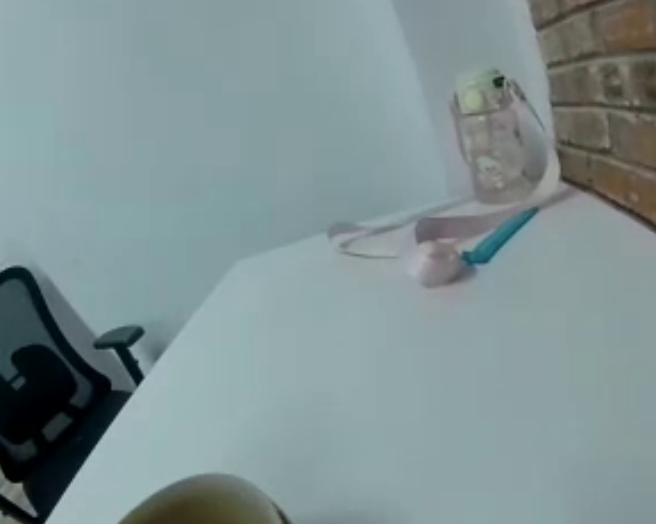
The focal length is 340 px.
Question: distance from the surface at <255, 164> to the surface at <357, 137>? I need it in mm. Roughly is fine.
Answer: about 222 mm

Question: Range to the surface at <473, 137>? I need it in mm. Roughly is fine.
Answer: about 494 mm

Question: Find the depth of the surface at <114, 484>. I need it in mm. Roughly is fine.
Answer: about 201 mm

